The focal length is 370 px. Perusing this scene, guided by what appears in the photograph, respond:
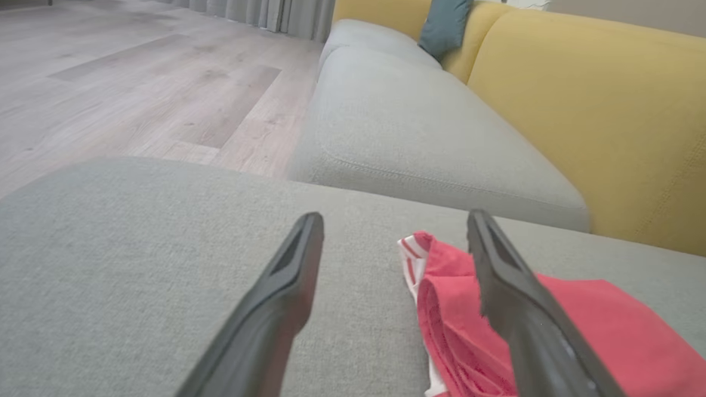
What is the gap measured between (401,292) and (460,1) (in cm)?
174.7

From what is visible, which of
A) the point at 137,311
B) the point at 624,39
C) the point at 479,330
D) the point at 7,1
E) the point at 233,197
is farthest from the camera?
the point at 7,1

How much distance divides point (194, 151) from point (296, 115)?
0.582 metres

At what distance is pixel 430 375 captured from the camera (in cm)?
22.9

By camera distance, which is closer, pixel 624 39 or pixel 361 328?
pixel 361 328

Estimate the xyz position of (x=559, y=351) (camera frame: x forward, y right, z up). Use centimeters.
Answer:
(6.0, 3.6, -2.7)

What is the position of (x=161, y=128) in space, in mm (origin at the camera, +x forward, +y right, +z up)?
(1280, -629, 232)

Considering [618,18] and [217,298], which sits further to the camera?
[618,18]

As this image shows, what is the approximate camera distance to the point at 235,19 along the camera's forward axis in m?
3.417

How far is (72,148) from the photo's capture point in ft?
3.472

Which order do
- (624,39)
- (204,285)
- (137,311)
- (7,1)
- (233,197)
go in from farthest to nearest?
(7,1) → (624,39) → (233,197) → (204,285) → (137,311)

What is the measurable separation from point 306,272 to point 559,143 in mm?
928

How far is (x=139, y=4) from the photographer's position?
304.9 cm

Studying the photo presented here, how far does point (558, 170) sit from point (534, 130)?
25.7 cm

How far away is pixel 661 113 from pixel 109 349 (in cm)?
81.1

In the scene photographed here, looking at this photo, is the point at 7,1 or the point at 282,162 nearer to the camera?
the point at 282,162

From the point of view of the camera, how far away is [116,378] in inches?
7.95

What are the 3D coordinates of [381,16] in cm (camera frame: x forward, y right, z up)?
(257.3, 20.4, 128.9)

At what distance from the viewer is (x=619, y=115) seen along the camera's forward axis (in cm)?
68.1

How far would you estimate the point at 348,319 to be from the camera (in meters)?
0.256

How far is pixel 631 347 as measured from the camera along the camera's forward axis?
0.736ft

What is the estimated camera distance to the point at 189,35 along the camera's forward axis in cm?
250.2

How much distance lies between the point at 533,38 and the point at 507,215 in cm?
75.7
